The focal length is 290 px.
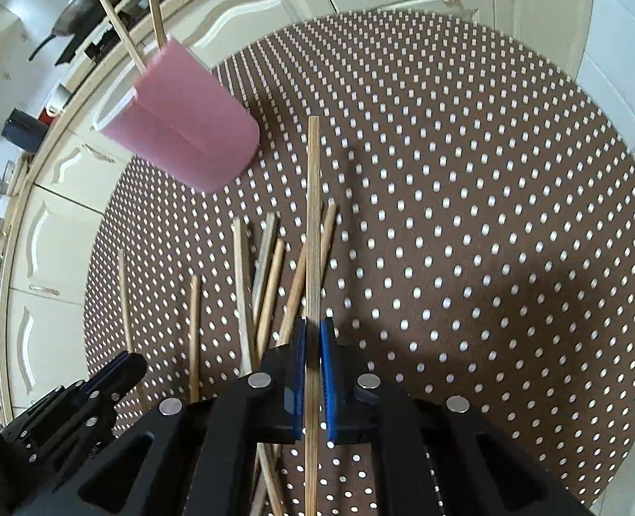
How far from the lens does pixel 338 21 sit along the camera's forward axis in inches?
8.52

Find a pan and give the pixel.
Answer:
[79, 8]

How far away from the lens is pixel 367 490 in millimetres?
113

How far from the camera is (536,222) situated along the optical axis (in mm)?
116

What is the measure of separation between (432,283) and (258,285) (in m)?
0.097

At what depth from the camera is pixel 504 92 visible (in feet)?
0.442

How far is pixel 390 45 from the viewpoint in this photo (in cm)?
18.1

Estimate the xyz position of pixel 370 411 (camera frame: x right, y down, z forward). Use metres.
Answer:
(0.014, 0.041, 0.068)

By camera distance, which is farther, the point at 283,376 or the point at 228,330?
the point at 228,330

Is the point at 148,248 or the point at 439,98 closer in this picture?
the point at 439,98

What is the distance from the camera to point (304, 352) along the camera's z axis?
9.5 cm

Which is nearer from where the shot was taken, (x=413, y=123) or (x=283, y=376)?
(x=283, y=376)

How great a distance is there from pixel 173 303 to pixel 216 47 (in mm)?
594

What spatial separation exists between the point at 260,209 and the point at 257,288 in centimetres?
5.6

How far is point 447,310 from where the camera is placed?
0.126 m

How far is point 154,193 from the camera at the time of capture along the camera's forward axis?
24.9cm

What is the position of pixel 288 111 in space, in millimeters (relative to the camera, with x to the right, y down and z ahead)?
(-23, -115, 202)

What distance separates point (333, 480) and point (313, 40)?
349mm
